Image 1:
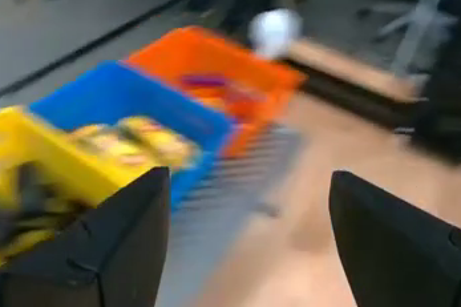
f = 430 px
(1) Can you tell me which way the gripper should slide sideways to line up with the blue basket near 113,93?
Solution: Left
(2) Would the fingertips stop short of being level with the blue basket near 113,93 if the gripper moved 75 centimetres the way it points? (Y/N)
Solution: N
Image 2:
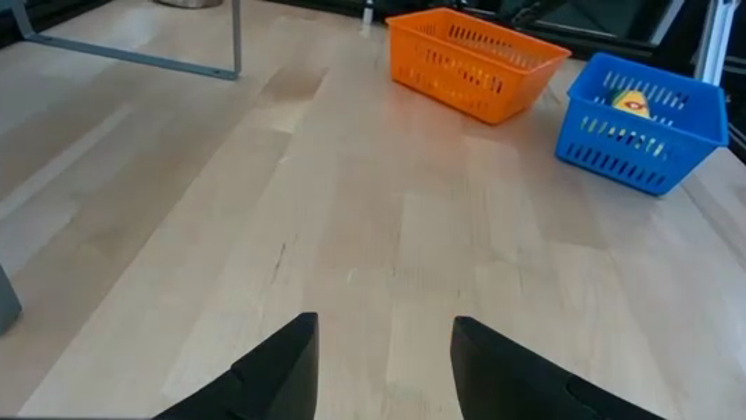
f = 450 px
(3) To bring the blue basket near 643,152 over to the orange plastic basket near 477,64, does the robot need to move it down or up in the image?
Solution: Up
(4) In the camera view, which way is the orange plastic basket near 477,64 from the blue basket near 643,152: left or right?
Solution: Left
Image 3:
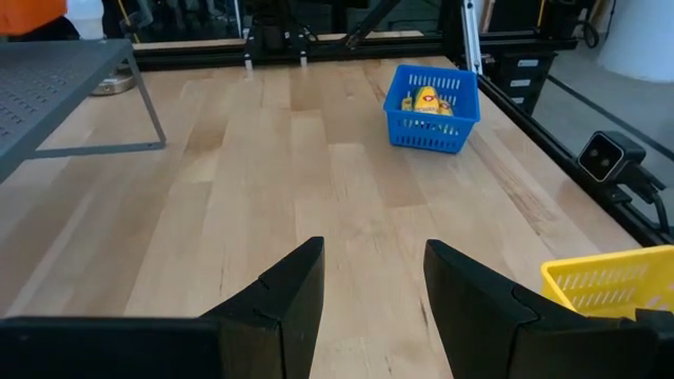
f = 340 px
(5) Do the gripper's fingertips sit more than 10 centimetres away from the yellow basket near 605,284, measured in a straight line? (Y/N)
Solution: Y
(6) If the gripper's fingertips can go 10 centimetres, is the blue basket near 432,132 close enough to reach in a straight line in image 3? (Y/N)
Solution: N
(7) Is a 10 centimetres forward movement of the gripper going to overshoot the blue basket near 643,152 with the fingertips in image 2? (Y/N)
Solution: N
